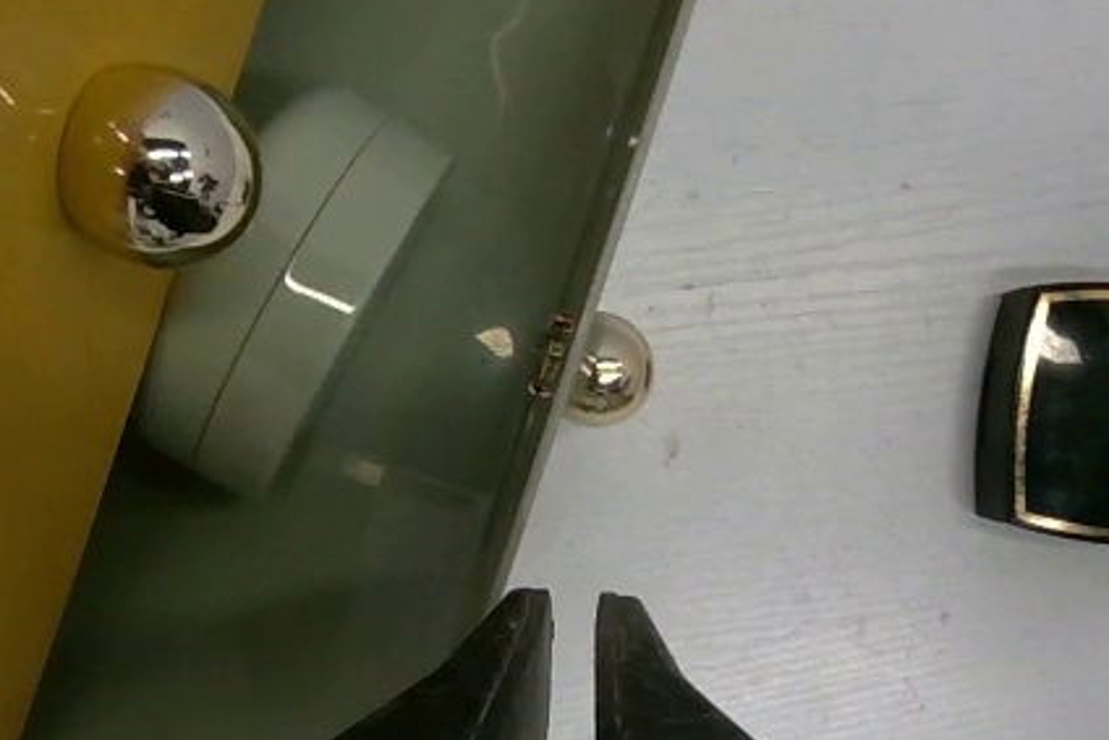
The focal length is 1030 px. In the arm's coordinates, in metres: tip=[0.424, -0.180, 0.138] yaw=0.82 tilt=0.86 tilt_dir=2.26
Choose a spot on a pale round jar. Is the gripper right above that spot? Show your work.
Pale round jar: at (291, 283)
Spot straight below the gripper: (520, 551)
Error right in the image ≈ -0.043 m
Error up in the image ≈ 0.052 m
Image right, in the arm's axes = (cos(yaw), sin(yaw)) = (cos(0.82), sin(0.82)) = (0.682, 0.731)
Image up, in the arm's axes = (-sin(yaw), cos(yaw)) = (-0.731, 0.682)
Move = error right × image right + error up × image up = -0.043 × (0.682, 0.731) + 0.052 × (-0.731, 0.682) = (-0.067, 0.004) m
New position = tip + move = (0.424, -0.180) + (-0.067, 0.004) = (0.357, -0.176) m
Length of the move = √((-0.067)² + 0.004²) = 0.067 m
Lined up (within 0.02 m)? 0.067 ≥ 0.02, so no
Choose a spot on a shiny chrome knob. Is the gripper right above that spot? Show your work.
Shiny chrome knob: at (158, 160)
Spot straight below the gripper: (520, 551)
Error right in the image ≈ -0.050 m
Error up in the image ≈ 0.056 m
Image right, in the arm's axes = (cos(yaw), sin(yaw)) = (cos(0.82), sin(0.82)) = (0.682, 0.731)
Image up, in the arm's axes = (-sin(yaw), cos(yaw)) = (-0.731, 0.682)
Move = error right × image right + error up × image up = -0.050 × (0.682, 0.731) + 0.056 × (-0.731, 0.682) = (-0.075, 0.002) m
New position = tip + move = (0.424, -0.180) + (-0.075, 0.002) = (0.349, -0.178) m
Length of the move = √((-0.075)² + 0.002²) = 0.075 m
Lined up (within 0.02 m)? 0.075 ≥ 0.02, so no
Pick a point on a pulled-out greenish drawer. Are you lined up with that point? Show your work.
Pulled-out greenish drawer: at (445, 100)
Spot straight below the gripper: (520, 551)
Error right in the image ≈ -0.018 m
Error up in the image ≈ 0.107 m
Image right, in the arm's axes = (cos(yaw), sin(yaw)) = (cos(0.82), sin(0.82)) = (0.682, 0.731)
Image up, in the arm's axes = (-sin(yaw), cos(yaw)) = (-0.731, 0.682)
Move = error right × image right + error up × image up = -0.018 × (0.682, 0.731) + 0.107 × (-0.731, 0.682) = (-0.090, 0.060) m
New position = tip + move = (0.424, -0.180) + (-0.090, 0.060) = (0.334, -0.120) m
Length of the move = √((-0.090)² + 0.060²) = 0.108 m
Lined up (within 0.02 m)? 0.108 ≥ 0.02, so no
